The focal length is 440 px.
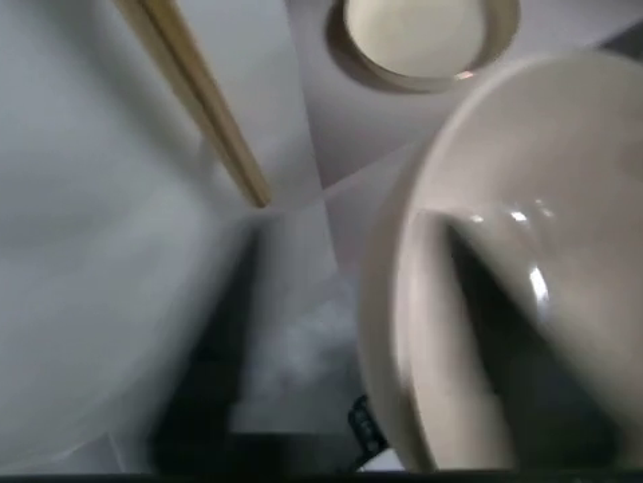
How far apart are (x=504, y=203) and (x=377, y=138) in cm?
23.1

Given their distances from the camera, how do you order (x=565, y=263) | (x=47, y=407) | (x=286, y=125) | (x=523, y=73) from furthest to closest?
(x=47, y=407) > (x=286, y=125) > (x=565, y=263) > (x=523, y=73)

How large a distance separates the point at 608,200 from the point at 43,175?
189 mm

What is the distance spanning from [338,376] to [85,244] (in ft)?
1.906

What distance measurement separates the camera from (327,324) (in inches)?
29.08

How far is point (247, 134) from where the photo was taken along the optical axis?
0.656 feet

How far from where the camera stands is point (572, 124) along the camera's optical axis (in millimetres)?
124

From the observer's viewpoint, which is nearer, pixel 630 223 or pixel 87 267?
pixel 630 223

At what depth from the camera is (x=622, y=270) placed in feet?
0.446

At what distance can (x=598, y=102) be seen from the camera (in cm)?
11.7

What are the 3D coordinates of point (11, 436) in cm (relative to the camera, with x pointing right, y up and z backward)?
(-28.8, -18.1, -39.9)

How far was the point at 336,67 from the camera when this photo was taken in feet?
1.255

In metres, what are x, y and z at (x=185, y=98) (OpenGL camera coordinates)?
(-0.039, 0.042, -0.127)

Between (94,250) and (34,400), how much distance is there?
22.1cm

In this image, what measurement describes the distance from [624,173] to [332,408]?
2.151 ft

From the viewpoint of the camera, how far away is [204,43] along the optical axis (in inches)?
5.71

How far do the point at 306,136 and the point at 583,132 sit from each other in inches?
5.55

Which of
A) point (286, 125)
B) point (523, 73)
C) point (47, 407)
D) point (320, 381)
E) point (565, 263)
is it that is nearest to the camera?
point (523, 73)

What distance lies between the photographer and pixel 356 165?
356 mm

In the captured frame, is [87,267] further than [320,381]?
No

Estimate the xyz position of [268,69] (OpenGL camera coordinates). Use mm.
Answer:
(-21, 68, -173)

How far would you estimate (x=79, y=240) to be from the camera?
0.652 feet

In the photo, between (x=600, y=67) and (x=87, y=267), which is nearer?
(x=600, y=67)
